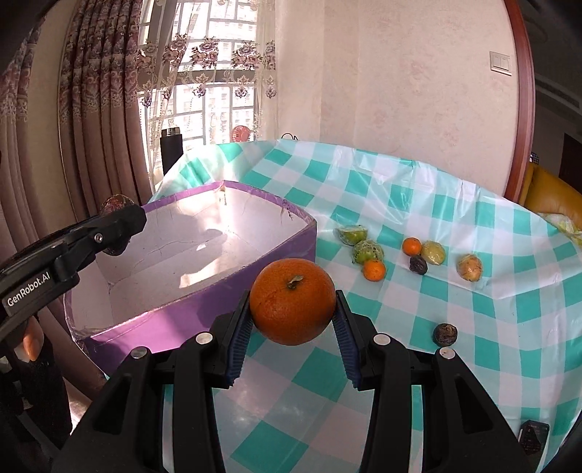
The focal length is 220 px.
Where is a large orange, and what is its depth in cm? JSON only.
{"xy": [291, 299], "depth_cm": 9.4}
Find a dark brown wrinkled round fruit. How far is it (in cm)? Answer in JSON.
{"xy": [445, 332], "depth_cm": 23.3}
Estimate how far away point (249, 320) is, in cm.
10.1
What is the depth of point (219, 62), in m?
0.853
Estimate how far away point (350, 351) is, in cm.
7.8
